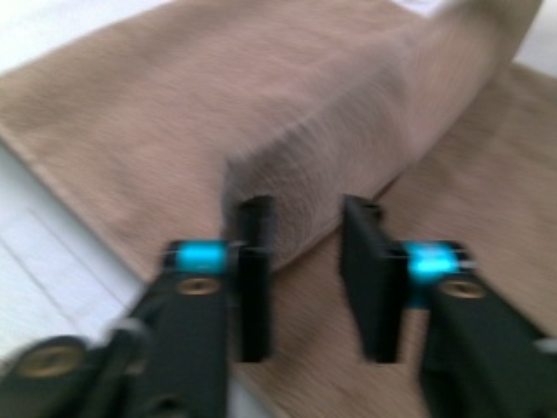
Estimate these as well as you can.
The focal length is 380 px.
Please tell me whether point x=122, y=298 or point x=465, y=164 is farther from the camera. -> point x=465, y=164
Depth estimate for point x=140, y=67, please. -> 0.262 m
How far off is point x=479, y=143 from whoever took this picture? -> 0.265 m
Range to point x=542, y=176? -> 0.252 m
